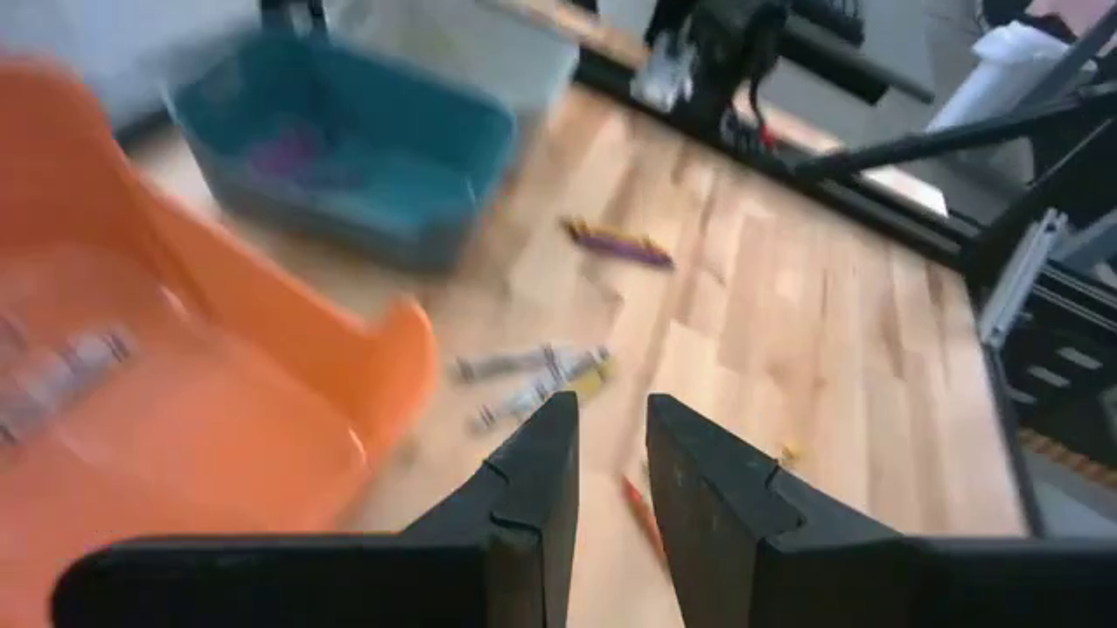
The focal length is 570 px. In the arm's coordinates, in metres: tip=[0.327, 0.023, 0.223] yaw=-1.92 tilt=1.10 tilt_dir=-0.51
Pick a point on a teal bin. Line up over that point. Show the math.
Teal bin: at (351, 149)
Going straight down, the gripper lands: below the image
Gap right in the image ~ -0.129 m
Gap up in the image ~ 0.352 m
Image right, in the arm's axes = (cos(yaw), sin(yaw)) = (cos(-1.92), sin(-1.92)) = (-0.342, -0.940)
Image up, in the arm's axes = (-sin(yaw), cos(yaw)) = (0.940, -0.342)
Move = gap right * image right + gap up * image up = -0.129 * (-0.342, -0.940) + 0.352 * (0.940, -0.342) = (0.375, 0.001) m
Target = tip + move = (0.327, 0.023) + (0.375, 0.001) = (0.702, 0.024) m
Distance to move = sqrt(0.375**2 + 0.001**2) = 0.375 m
Lined up to begin with (within 0.02 m)? 0.375 >= 0.02, so no
